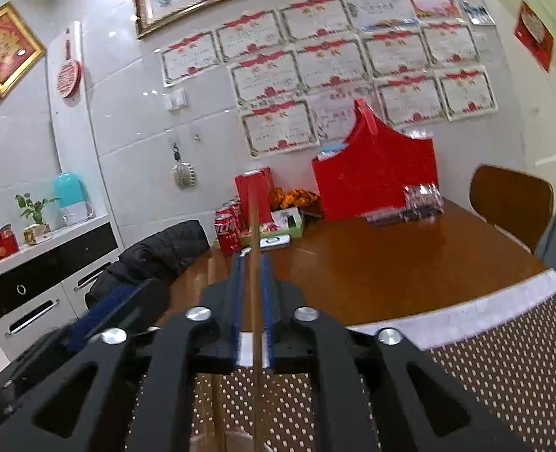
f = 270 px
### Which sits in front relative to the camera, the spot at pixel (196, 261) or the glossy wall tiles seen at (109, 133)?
spot at pixel (196, 261)

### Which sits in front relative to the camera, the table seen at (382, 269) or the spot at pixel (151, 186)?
table seen at (382, 269)

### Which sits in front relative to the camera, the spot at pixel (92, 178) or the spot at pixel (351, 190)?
spot at pixel (351, 190)

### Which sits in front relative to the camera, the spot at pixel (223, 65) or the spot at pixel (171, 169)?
spot at pixel (223, 65)

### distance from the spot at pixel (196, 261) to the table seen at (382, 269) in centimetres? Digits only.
52.8

